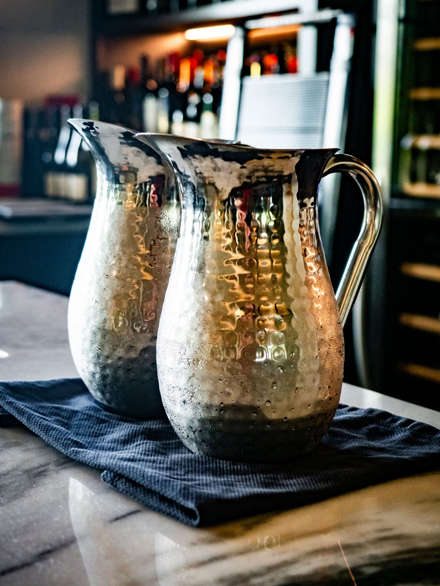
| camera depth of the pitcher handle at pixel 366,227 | 72.0 centimetres |
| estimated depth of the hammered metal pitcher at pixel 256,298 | 65.4 centimetres |
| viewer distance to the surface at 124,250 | 75.4 centimetres |
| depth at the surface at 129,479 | 66.5 centimetres |
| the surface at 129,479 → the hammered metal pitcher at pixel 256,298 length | 14.6 centimetres |
